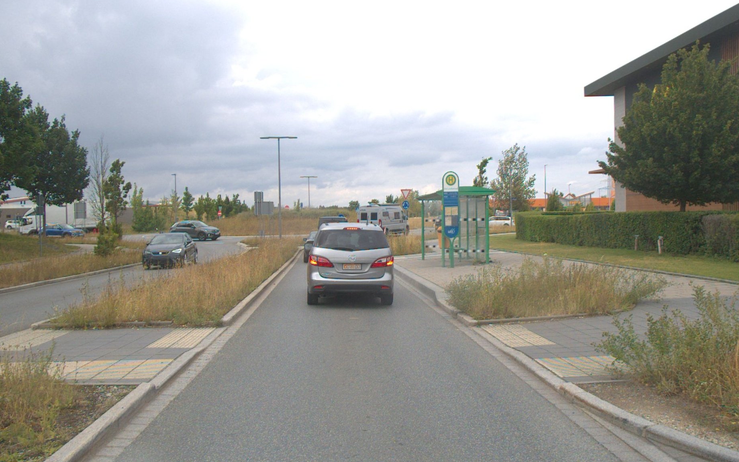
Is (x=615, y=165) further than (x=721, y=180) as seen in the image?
Yes

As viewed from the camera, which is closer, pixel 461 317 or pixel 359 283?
pixel 461 317

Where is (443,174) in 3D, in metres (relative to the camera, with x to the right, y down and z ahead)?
(2.36, -1.71, 20.80)

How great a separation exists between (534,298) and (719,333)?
5099 millimetres

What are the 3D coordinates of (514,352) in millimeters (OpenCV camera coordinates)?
(1755, 1393, 7838)

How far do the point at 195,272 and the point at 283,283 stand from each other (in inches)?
117

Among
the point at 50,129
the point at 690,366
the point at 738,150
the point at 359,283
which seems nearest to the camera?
the point at 690,366

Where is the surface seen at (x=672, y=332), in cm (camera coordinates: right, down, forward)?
(298, 95, 639)

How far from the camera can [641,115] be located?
22.3m

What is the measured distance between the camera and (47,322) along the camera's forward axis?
10124 millimetres

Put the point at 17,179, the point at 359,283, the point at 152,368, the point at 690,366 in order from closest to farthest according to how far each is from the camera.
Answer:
the point at 690,366, the point at 152,368, the point at 359,283, the point at 17,179

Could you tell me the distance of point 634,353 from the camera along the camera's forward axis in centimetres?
619

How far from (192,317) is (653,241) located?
19197 millimetres

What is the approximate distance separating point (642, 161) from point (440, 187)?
22.2 feet

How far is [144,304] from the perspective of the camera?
10.3 metres

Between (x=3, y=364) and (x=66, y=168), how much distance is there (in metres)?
39.0

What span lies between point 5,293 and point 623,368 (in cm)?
1686

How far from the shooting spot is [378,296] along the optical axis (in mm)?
12758

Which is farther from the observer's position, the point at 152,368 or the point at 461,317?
the point at 461,317

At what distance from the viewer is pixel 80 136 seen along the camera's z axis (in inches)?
1663

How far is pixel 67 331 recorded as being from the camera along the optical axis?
32.0 feet

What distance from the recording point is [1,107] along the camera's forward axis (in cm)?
3379

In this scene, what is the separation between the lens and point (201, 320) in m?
9.96
